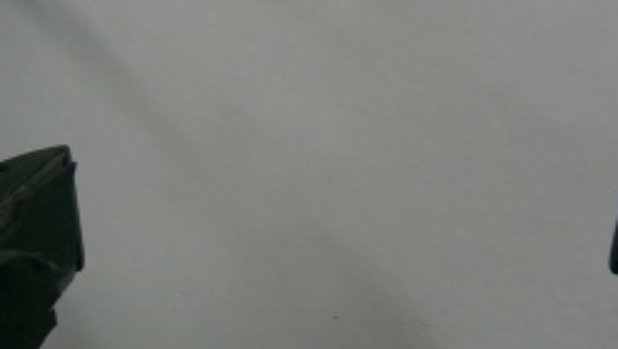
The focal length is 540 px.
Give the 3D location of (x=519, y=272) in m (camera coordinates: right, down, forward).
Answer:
(0.066, 0.031, 0.175)

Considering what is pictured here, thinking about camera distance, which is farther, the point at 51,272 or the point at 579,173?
the point at 579,173

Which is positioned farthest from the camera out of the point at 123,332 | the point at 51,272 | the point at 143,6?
the point at 143,6

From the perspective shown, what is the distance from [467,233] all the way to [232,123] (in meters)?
0.087

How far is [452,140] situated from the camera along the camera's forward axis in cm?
19.1

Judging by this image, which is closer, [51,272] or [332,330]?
[51,272]

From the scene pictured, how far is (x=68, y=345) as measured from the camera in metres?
0.163

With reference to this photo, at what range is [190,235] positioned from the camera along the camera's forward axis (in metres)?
0.176

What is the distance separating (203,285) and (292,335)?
32 mm

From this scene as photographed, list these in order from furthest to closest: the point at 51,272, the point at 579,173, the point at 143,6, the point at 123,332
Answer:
the point at 143,6
the point at 579,173
the point at 123,332
the point at 51,272

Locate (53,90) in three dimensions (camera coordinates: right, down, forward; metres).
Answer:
(-0.094, -0.031, 0.194)

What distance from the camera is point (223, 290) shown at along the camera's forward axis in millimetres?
170

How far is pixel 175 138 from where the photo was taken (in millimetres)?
188

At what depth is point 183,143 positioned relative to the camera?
0.188 meters

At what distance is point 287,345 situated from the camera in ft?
0.542

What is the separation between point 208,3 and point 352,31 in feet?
0.191

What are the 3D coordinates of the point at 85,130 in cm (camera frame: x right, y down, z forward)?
(-7.9, -1.6, 18.8)

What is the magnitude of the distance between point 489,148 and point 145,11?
0.140 m

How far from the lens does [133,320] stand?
6.55 inches

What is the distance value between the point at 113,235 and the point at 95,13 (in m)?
0.091

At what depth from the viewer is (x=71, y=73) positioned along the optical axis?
19.7 centimetres

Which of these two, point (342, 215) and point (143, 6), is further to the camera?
point (143, 6)

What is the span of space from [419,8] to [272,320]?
0.426ft
